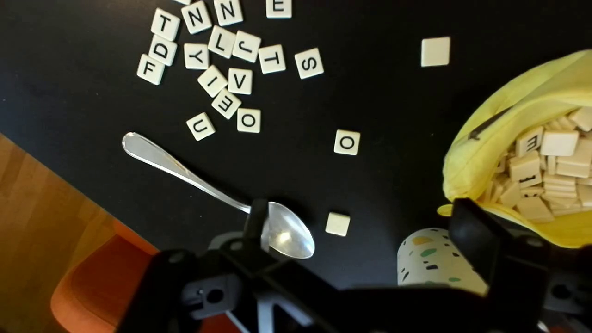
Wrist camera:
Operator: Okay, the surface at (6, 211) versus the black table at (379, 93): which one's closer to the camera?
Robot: The black table at (379, 93) is closer to the camera.
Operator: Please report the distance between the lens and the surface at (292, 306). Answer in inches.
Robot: Depth: 3.3 inches.
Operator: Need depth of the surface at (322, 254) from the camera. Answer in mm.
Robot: Depth: 316 millimetres.
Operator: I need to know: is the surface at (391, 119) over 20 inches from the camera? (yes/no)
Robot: No.
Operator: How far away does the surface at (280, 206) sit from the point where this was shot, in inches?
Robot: Approximately 11.5 inches.
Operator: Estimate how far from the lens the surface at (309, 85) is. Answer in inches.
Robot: Roughly 10.5 inches from the viewpoint.
